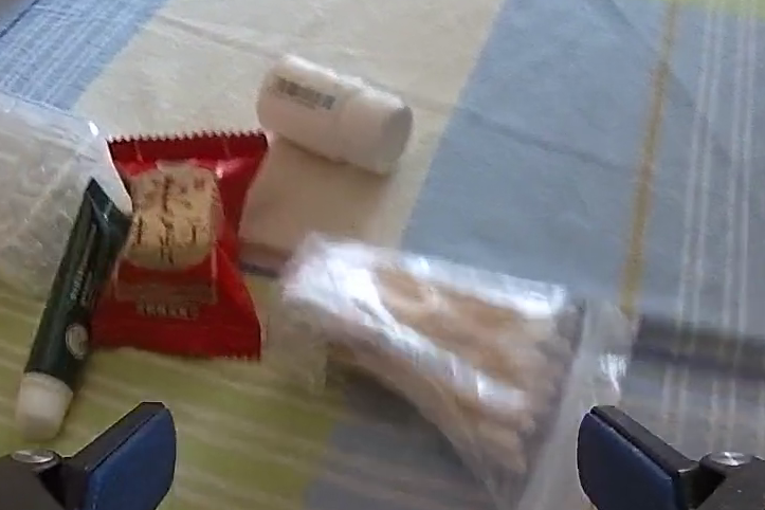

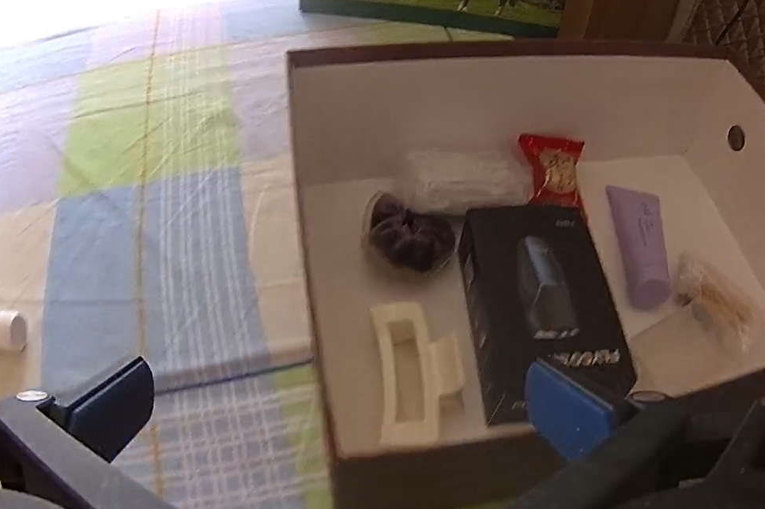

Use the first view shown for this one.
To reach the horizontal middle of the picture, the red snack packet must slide right.
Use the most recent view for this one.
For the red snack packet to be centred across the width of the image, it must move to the left.
